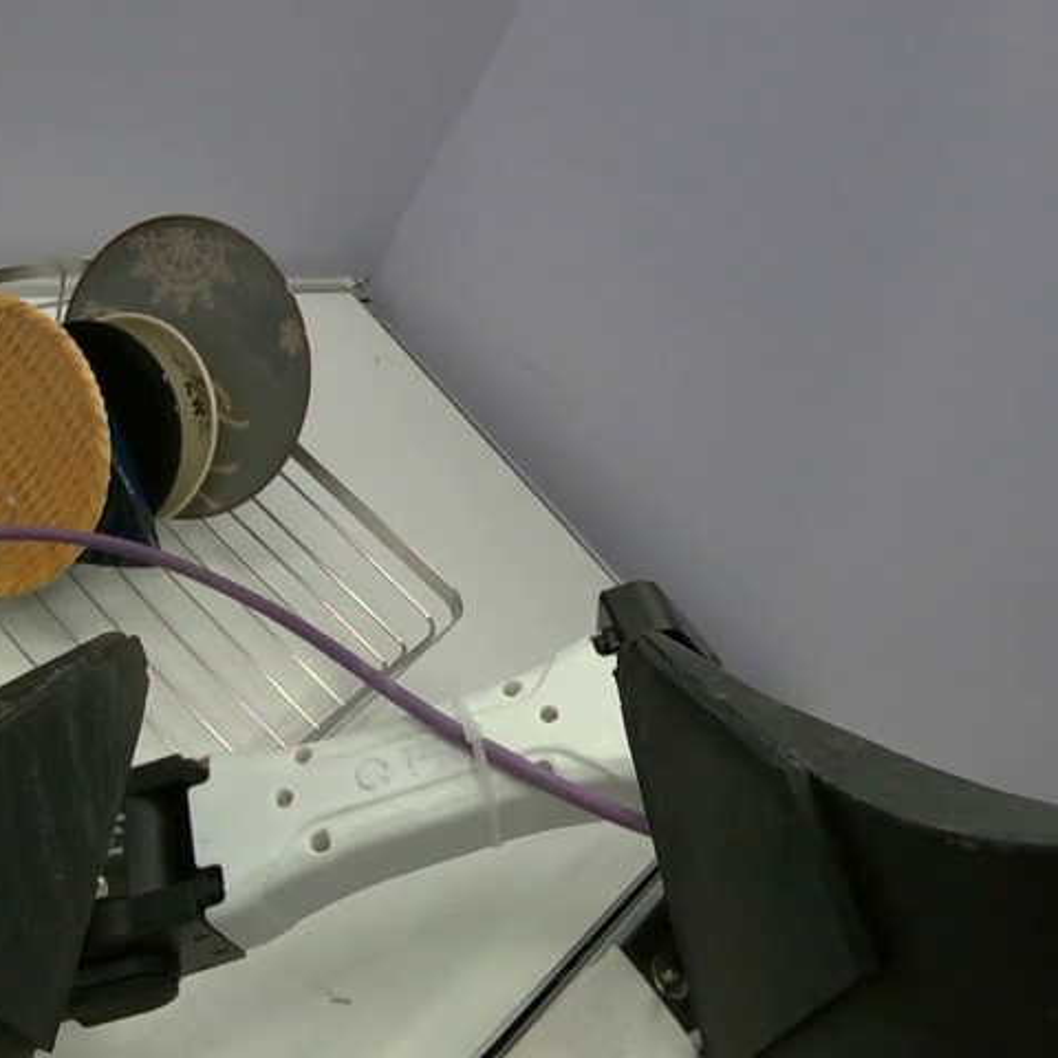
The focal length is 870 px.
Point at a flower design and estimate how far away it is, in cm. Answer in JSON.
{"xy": [184, 263], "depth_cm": 60.2}
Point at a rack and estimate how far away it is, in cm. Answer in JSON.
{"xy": [234, 684], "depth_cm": 59.5}
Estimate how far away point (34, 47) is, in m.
0.635
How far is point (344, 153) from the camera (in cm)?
93.6
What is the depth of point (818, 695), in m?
0.890
